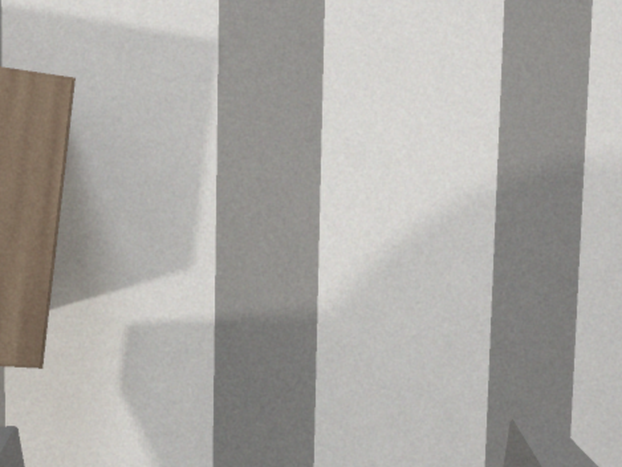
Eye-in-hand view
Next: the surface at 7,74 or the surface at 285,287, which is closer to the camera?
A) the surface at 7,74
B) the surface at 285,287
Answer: A
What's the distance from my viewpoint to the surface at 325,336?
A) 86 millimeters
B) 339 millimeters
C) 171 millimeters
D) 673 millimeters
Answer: C
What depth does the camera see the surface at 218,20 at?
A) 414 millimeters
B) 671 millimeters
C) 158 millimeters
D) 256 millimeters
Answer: C
